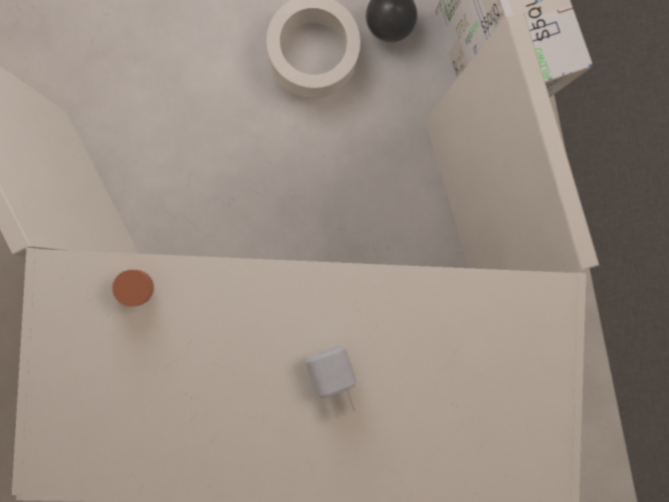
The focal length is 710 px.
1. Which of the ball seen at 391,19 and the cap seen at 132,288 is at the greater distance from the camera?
The ball.
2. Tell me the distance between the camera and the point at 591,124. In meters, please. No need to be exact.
Roughly 1.54 metres.
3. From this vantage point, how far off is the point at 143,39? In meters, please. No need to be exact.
Roughly 0.83 metres.
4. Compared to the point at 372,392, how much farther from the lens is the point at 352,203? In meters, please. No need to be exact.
Roughly 0.35 metres.
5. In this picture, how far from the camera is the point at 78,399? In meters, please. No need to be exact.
Roughly 0.49 metres.
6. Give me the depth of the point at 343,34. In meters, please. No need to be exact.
Roughly 0.81 metres.
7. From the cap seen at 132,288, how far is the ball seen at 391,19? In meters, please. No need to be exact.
Roughly 0.47 metres.
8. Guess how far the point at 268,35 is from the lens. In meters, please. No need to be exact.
Roughly 0.79 metres.
